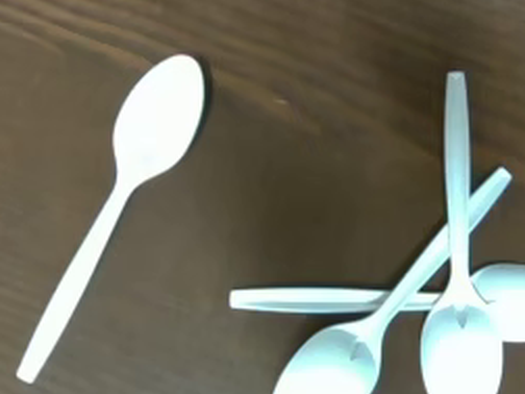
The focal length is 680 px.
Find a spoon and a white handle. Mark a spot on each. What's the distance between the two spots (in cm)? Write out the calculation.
Spoon: pixel (157, 119), depth ≈ 32.3 cm
White handle: pixel (65, 299), depth ≈ 31.6 cm
Offset across the image ≈ 9.5 cm
Depth offset = 32.3 − 31.6 = 0.7 cm
Straight-line distance = √(offset across the image² + depth offset²) = √(9.5² + 0.7²) = 9.5 cm
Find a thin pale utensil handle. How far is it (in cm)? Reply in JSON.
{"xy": [490, 190], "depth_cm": 33.0}
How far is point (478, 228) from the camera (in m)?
0.33
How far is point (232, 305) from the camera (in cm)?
31.6
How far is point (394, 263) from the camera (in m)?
0.33
